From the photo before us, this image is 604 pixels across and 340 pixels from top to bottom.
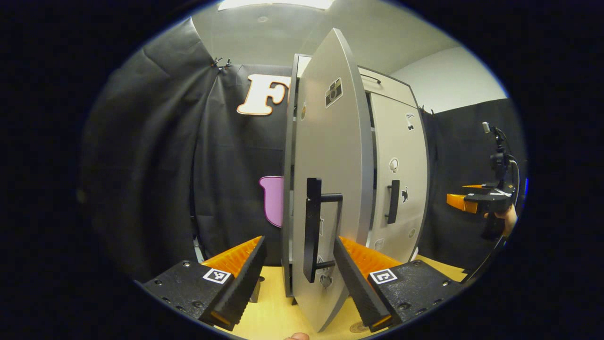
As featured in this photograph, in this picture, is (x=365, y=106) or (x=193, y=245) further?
(x=193, y=245)

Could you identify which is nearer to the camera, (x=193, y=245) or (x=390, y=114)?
(x=390, y=114)

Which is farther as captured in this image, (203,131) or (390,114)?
(203,131)

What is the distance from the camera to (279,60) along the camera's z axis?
725 mm

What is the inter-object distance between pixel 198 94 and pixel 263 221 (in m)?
0.793

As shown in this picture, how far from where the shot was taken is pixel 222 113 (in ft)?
2.159

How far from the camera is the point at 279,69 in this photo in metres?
0.717

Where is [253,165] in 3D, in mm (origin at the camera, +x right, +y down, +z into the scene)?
(-238, -42, 707)

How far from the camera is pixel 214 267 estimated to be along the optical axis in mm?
73

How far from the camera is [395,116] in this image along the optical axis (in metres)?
0.420

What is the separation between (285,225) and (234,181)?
0.421 m

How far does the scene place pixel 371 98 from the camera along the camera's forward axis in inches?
16.05

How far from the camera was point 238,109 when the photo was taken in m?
0.683

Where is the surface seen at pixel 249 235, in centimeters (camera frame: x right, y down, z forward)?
(-27.5, 37.5, 69.2)

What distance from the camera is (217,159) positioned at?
2.115 ft

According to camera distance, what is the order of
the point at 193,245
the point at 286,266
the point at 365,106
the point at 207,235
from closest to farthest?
the point at 365,106 → the point at 286,266 → the point at 193,245 → the point at 207,235

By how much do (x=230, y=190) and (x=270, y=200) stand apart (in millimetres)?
206

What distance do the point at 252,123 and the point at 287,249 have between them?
26.05 inches

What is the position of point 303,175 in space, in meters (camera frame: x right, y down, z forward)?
(0.002, 0.007, 0.320)

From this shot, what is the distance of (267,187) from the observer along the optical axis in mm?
714

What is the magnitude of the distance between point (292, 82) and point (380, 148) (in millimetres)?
356

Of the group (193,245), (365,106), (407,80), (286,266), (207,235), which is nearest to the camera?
(365,106)
